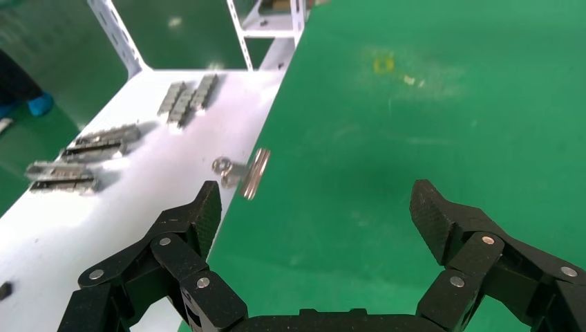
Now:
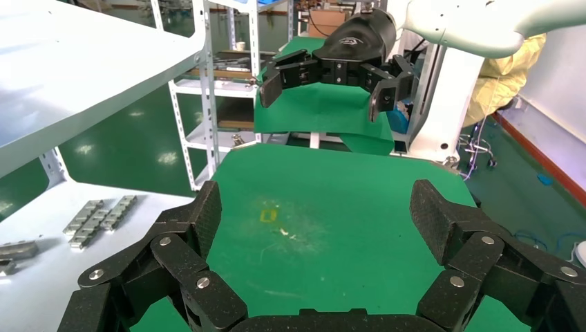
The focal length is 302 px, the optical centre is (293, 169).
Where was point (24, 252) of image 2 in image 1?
[129, 135]
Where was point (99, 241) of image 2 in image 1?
[193, 121]
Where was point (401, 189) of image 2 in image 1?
[557, 15]
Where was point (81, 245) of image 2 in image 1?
[178, 125]
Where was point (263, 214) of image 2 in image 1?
[377, 65]
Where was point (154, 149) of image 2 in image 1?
[206, 52]
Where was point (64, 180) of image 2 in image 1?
[141, 69]
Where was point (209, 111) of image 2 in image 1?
out of view
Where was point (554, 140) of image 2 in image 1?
out of view
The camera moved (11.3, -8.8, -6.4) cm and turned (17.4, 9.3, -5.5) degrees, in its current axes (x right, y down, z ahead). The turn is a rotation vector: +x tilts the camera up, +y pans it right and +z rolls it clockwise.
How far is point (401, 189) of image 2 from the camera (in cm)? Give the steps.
Match in image 1: (557, 15)
Lens distortion: small
Without the rotation = (557, 15) rotated by (-17.4, -9.3, 5.5) degrees = (471, 146)
Shift in x = 471 − 401 = 70 px
Pixels from centre = 471 − 293 = 178 px
Depth = (focal length × move right − pixels from centre × move ahead) / shift = (302 × 11.3 − 178 × (-6.4)) / 70 = (3412.6 − (-1139.2)) / 70 = 4551.8 / 70 = 65.0 cm
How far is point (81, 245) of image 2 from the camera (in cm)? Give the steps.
Match in image 1: (178, 125)
Lens distortion: small
Without the rotation = (178, 125) rotated by (-17.4, -9.3, 5.5) degrees = (119, 203)
Shift in y = 203 − 245 = -42 px
Pixels from centre = 203 − 169 = 34 px
Depth = (focal length × move down − pixels from centre × move ahead) / shift = (302 × (-8.8) − 34 × (-6.4)) / (-42) = (-2657.6 − (-217.6)) / (-42) = -2440 / (-42) = 58.1 cm
